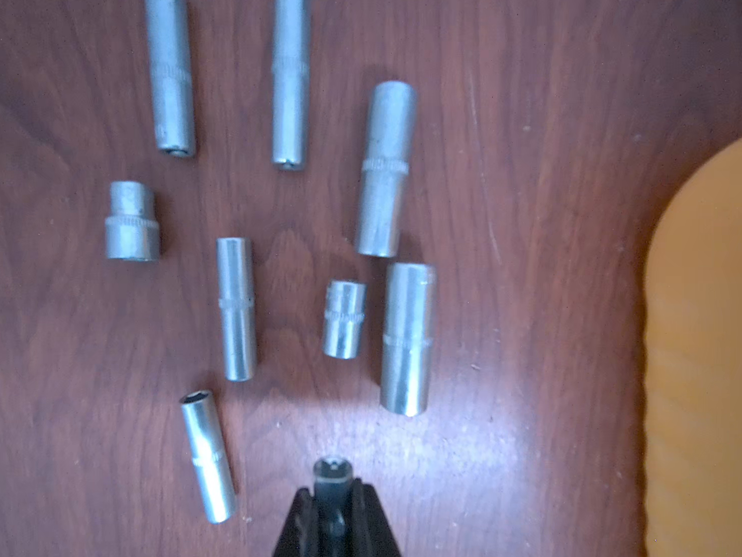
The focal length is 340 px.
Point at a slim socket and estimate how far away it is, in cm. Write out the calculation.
Location: (395, 99)
Opposite edges: (362, 165), (408, 171)
Apparent span = √((408 - 362)² + (171 - 165)²) = 46 px
Real span ≈ 1.5 cm
Depth = focal length · real span / apparent span = 340 · 1.5 / 46 = 11.1 cm
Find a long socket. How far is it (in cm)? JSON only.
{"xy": [168, 29], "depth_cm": 10.3}
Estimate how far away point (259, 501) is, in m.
0.139
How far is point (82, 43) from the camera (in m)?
0.113
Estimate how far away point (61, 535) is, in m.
0.144
